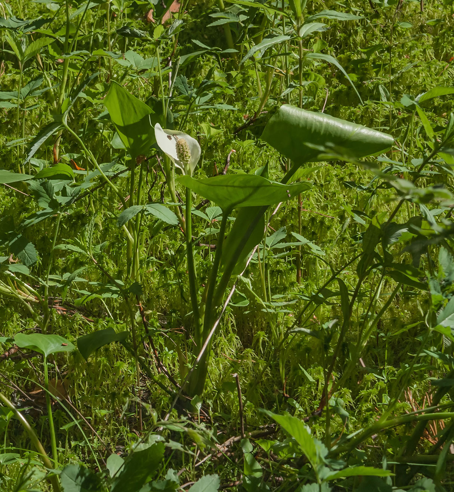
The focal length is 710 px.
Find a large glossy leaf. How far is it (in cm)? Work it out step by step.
Position in the image: (242, 190)
Opposite edges: (177, 179), (308, 189)
Span in pixels = √((308 − 177)² + (189 − 179)²) = 131 px
Physical span ≈ 9.6 cm
Distance = focal length × physical span ÷ span in pixels = 710 × 9.6 ÷ 131 = 52.0 cm
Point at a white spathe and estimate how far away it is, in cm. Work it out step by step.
Position in the image: (171, 147)
Opposite edges: (155, 126), (196, 164)
Span in pixels = √((196 − 155)² + (164 − 126)²) = 56 px
Physical span ≈ 4.7 cm
Distance = focal length × physical span ÷ span in pixels = 710 × 4.7 ÷ 56 = 59.6 cm
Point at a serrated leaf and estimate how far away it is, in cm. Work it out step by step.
Position in the image: (265, 45)
Opposite edges: (241, 61), (289, 36)
Span in pixels = √((289 − 241)² + (61 − 36)²) = 54 px
Physical span ≈ 4.8 cm
Distance = focal length × physical span ÷ span in pixels = 710 × 4.8 ÷ 54 = 63.1 cm
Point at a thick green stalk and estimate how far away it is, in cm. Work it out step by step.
Position in the image: (213, 279)
Opposite edges: (198, 349), (225, 210)
Span in pixels = √((225 − 198)² + (349 − 210)²) = 142 px
Physical span ≈ 11.5 cm
Distance = focal length × physical span ÷ span in pixels = 710 × 11.5 ÷ 142 = 57.5 cm
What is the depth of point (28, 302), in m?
0.704
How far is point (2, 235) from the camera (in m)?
0.635
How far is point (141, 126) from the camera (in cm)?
58.5
